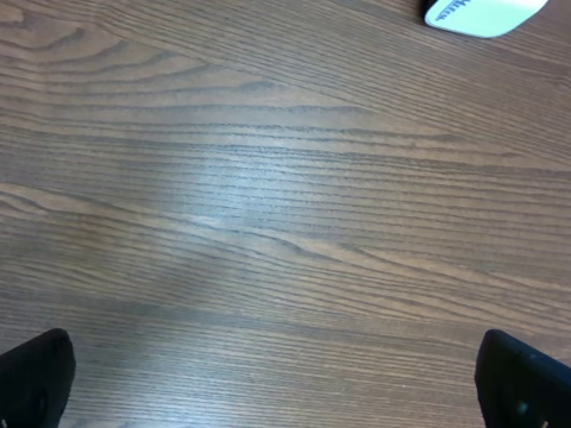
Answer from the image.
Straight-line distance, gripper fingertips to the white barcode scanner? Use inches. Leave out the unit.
14.2
